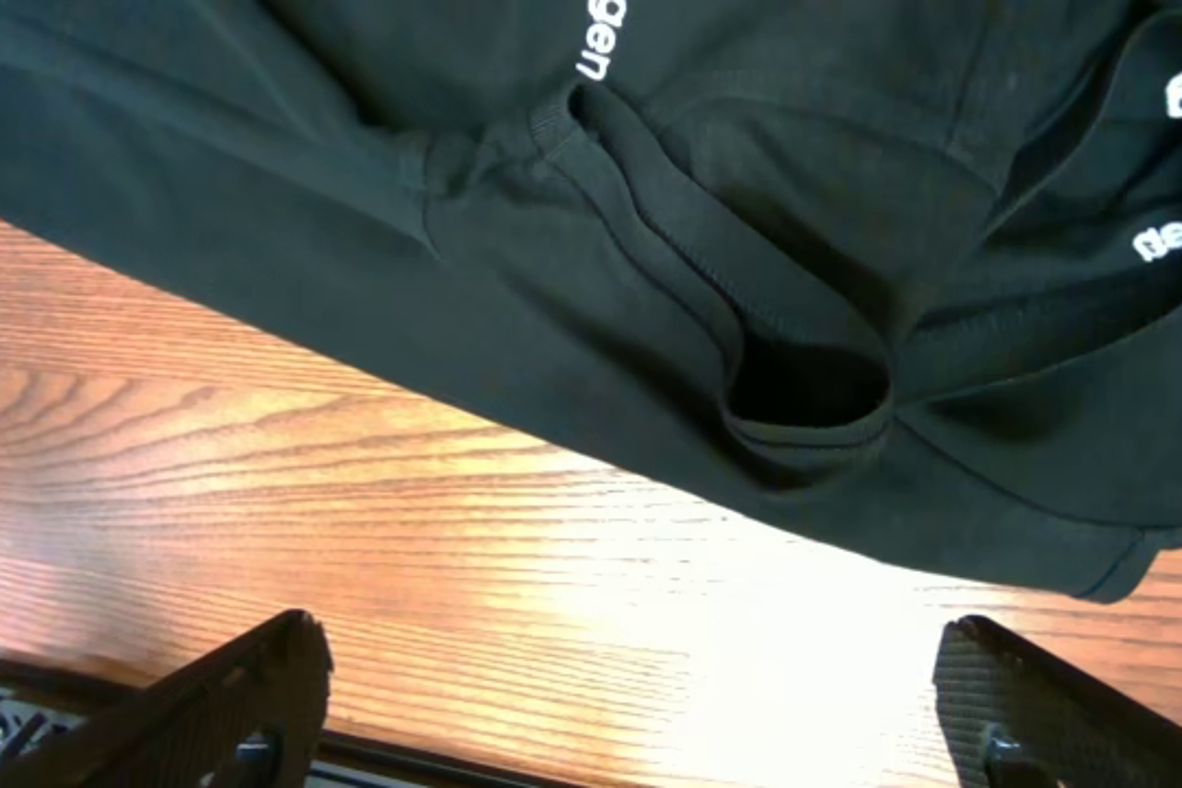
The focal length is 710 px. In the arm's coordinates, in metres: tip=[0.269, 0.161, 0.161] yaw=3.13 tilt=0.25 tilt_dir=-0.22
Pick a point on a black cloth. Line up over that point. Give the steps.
Black cloth: at (751, 261)
Spot straight below the gripper: (739, 346)
Error right in the picture ≈ 0.002 m
Error up in the picture ≈ 0.026 m
Picture right, in the arm's axes = (cos(yaw), sin(yaw)) = (cos(3.13), sin(3.13)) = (-1.000, 0.012)
Picture up, in the arm's axes = (-sin(yaw), cos(yaw)) = (-0.012, -1.000)
Move = error right × picture right + error up × picture up = 0.002 × (-1.000, 0.012) + 0.026 × (-0.012, -1.000) = (-0.002, -0.026) m
Target = tip + move = (0.269, 0.161) + (-0.002, -0.026) = (0.267, 0.135) m
Length of the move = √((-0.002)² + (-0.026)²) = 0.026 m
Lined up already (within 0.02 m)? 0.026 ≥ 0.02, so no
